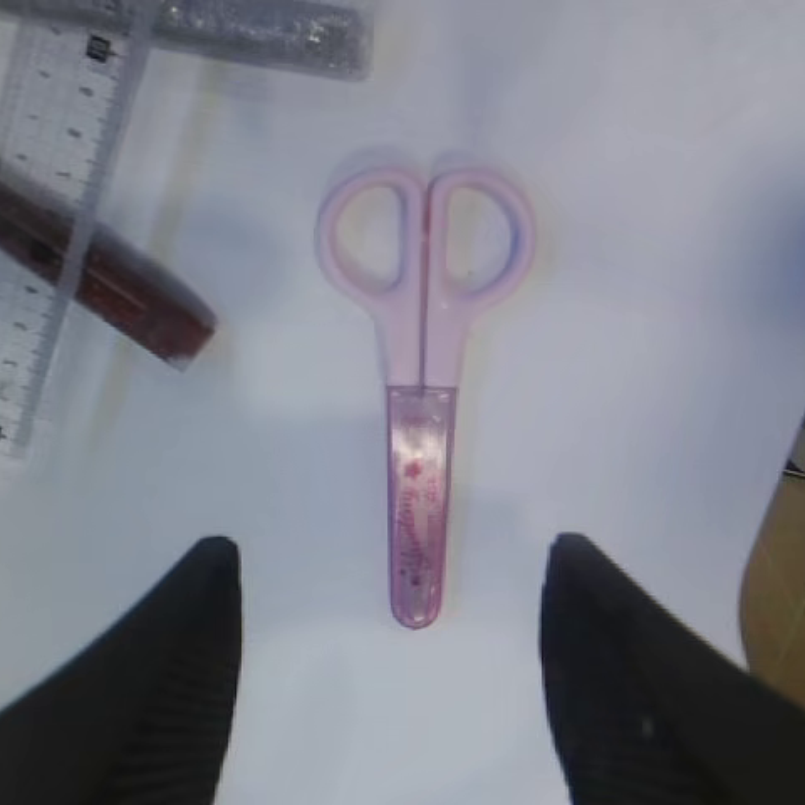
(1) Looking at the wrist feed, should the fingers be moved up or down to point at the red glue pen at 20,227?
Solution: Up.
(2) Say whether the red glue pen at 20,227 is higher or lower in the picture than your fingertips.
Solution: Higher.
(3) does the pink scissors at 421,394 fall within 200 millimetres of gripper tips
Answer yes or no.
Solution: Yes.
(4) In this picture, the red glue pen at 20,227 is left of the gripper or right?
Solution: Left.
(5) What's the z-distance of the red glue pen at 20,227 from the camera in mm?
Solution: 210 millimetres.
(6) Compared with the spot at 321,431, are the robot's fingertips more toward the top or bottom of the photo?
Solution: Bottom.
